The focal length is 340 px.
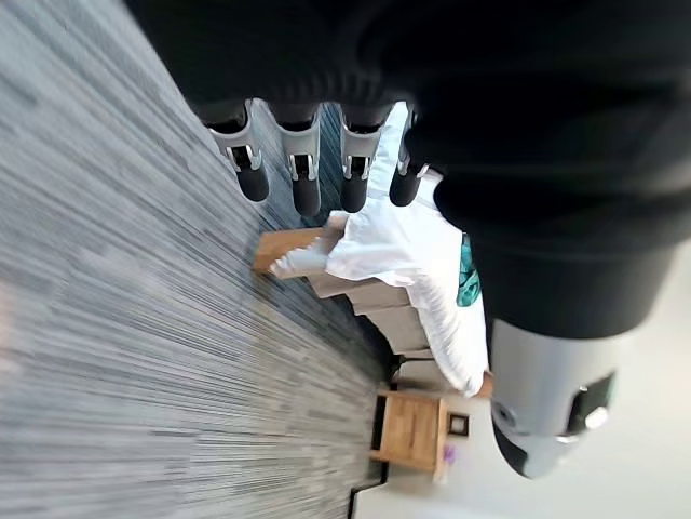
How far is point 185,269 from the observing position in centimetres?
75.8

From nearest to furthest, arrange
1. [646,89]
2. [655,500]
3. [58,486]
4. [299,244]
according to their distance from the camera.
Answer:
[646,89]
[58,486]
[299,244]
[655,500]

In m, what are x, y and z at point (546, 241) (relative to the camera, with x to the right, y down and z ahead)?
(0.040, -0.008, 0.070)

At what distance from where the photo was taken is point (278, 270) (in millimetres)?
905

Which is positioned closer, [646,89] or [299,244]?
[646,89]

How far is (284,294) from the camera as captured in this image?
1035 millimetres

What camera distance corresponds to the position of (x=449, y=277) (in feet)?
2.839

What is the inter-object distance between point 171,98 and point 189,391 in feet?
2.099

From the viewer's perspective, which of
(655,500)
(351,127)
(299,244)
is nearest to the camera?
(351,127)

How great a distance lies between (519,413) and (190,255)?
30.89 inches

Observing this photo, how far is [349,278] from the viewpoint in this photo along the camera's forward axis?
83.7cm

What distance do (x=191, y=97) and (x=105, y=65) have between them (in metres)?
0.718

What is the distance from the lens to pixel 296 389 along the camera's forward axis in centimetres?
111.0

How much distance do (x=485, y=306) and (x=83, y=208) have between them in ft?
2.283

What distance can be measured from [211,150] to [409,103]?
85.7 centimetres

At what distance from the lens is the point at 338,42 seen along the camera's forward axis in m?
0.062

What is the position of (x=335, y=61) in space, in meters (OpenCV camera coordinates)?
(-0.003, -0.042, 0.065)

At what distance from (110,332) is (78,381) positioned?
3.60 inches

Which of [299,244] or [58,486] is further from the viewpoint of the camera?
[299,244]

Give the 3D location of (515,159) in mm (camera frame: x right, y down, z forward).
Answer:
(29, -21, 61)

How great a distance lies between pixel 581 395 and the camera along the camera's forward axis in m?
0.105

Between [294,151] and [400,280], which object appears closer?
[294,151]

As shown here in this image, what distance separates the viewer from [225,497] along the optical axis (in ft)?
2.916
